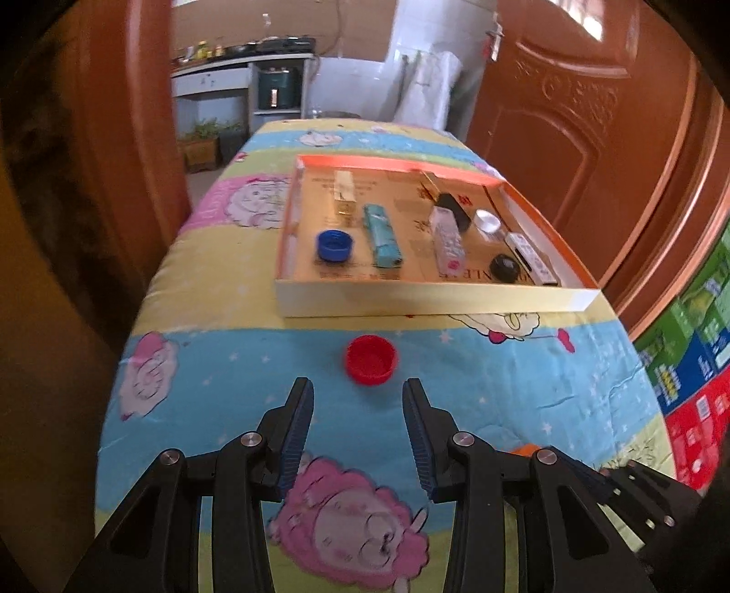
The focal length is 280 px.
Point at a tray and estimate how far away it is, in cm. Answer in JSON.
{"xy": [429, 299], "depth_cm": 18.5}
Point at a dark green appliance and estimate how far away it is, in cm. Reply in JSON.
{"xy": [275, 86], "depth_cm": 121.7}
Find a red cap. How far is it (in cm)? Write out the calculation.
Location: (371, 359)
Edge pixels: (344, 360), (398, 360)
Span in the image = 398 - 344 = 54 px
Real span ≈ 3.1 cm
Distance from the camera = focal length × real span / span in the image = 280 × 3.1 / 54 = 16.1 cm
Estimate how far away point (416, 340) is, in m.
0.185
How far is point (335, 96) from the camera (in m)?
1.569
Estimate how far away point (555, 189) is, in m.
0.591
